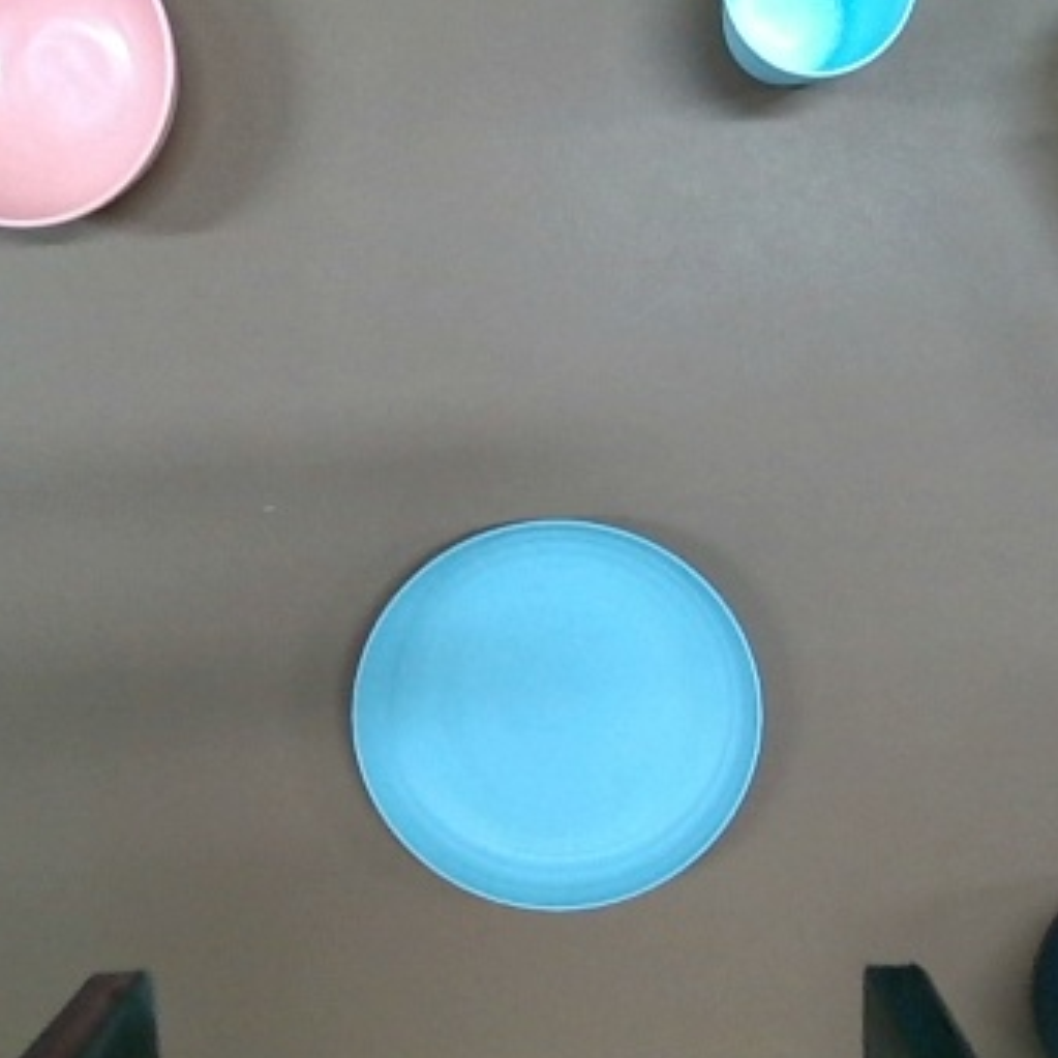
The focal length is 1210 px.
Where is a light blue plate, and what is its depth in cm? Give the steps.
Pixel: (556, 696)
Edges: (355, 715), (761, 715)
Size in the image = 761 − 355 = 406 px
Actual size ≈ 20.4 cm
Depth = focal length × actual size / size in the image = 1210 × 20.4 / 406 = 60.8 cm
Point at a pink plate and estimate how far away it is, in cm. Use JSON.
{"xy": [4, 23], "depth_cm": 53.1}
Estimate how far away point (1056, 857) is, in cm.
62.9
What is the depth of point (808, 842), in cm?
62.6
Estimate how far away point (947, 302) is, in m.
0.570
